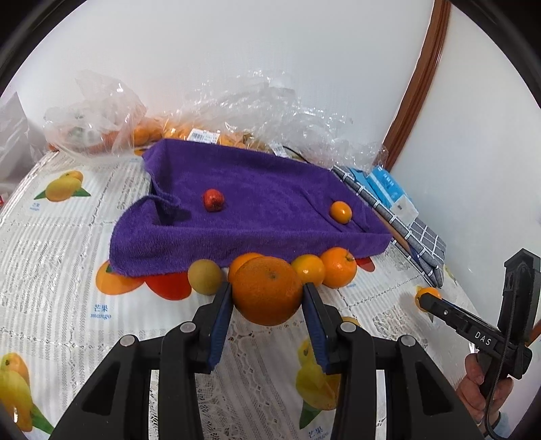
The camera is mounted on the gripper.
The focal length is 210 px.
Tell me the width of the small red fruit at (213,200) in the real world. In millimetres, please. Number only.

24

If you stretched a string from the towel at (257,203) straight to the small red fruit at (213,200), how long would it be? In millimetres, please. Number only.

74

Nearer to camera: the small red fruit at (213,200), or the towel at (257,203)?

small red fruit

